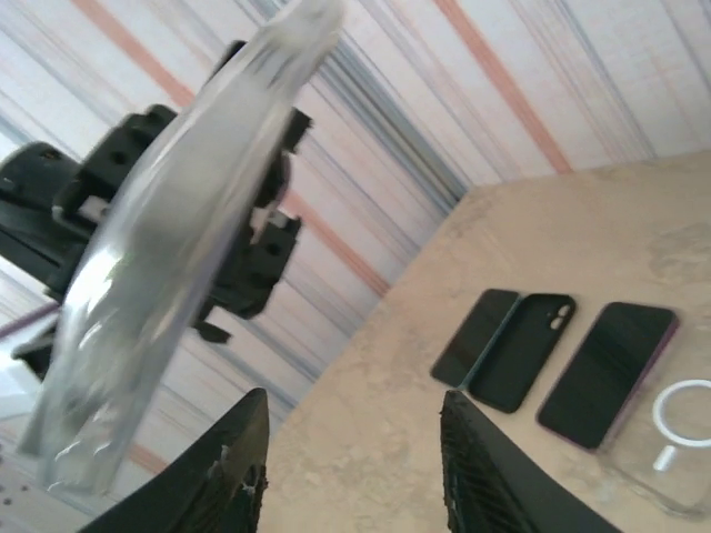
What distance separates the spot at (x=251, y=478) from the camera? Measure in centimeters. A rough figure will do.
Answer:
9
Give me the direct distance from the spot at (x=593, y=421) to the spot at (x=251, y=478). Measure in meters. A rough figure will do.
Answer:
0.37
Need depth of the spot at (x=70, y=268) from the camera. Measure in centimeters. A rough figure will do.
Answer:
25
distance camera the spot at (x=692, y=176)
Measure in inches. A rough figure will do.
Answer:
19
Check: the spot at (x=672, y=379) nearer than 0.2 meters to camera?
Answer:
No
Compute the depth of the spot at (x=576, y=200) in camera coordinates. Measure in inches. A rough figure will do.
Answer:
24
